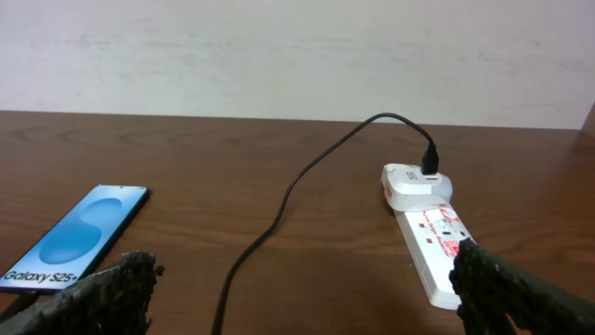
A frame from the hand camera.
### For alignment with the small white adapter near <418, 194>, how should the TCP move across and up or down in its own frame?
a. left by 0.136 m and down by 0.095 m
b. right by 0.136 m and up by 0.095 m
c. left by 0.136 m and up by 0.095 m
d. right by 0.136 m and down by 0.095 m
d

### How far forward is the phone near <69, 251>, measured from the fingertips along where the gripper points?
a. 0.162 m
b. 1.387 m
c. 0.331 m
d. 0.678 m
a

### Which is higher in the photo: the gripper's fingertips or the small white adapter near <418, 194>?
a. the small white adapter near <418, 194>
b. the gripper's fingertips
a

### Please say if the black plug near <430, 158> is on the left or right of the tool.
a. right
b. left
a

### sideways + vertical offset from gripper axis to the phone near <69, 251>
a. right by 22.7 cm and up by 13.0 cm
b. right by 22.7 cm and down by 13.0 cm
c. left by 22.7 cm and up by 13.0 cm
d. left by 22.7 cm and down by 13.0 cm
d

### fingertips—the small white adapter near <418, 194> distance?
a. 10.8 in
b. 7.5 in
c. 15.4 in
a

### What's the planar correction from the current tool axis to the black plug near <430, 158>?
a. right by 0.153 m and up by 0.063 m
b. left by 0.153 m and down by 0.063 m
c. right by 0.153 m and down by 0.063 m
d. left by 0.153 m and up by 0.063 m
c

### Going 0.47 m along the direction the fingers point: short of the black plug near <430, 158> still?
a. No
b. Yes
a

